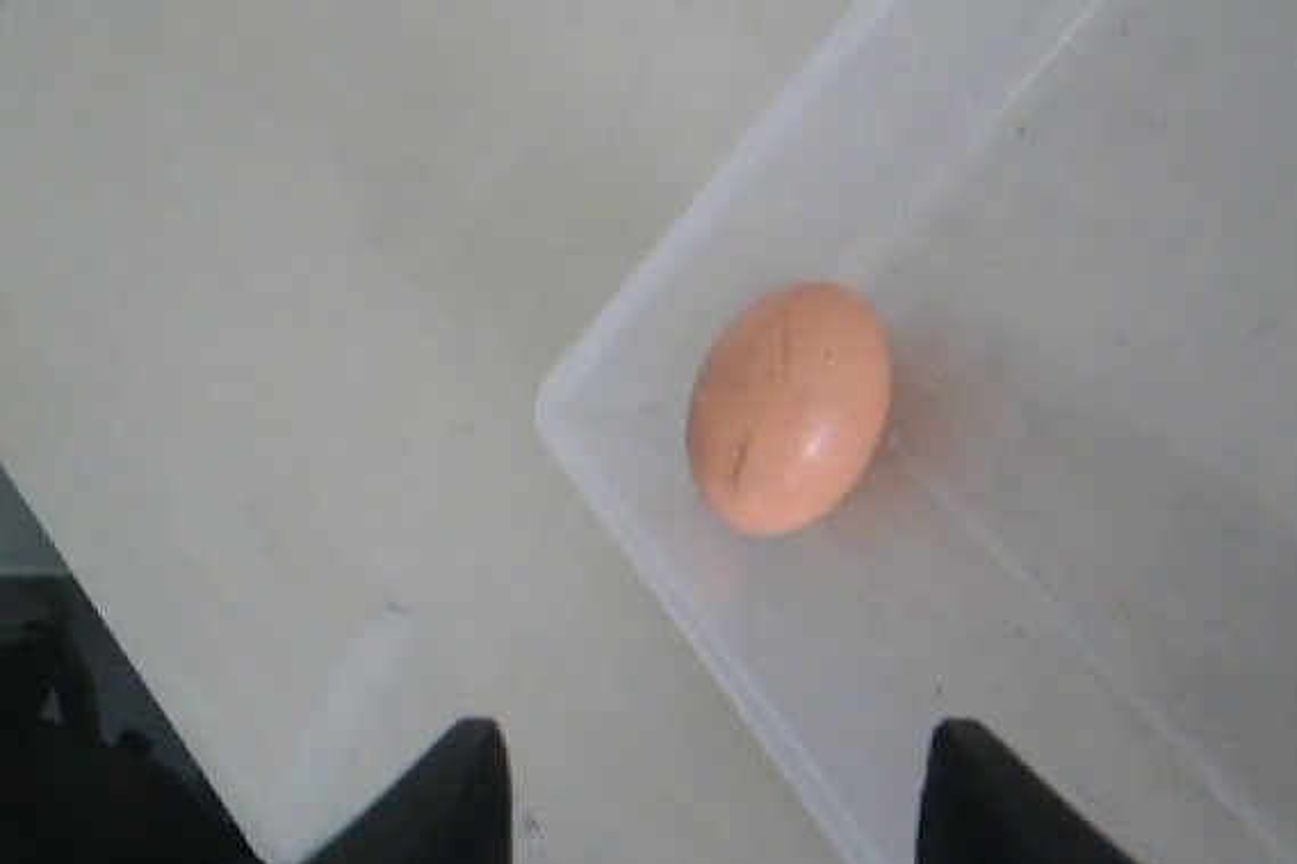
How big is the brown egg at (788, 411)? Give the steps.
Physical size ≈ 5.5 cm
Endpoints: (758, 534), (821, 281)
Size in the image = √((821 − 758)² + (534 − 281)²) = 261 px
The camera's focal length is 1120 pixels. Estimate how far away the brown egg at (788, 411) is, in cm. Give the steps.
Distance from the camera = focal length × physical size ÷ size in the image = 1120 × 5.5 ÷ 261 = 23.6 cm
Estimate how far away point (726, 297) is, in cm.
29.8
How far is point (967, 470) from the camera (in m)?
0.256
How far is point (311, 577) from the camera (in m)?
0.376
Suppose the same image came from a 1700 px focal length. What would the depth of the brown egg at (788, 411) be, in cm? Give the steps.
Distance from the camera = focal length × physical size ÷ size in the image = 1700 × 5.5 ÷ 261 = 35.8 cm
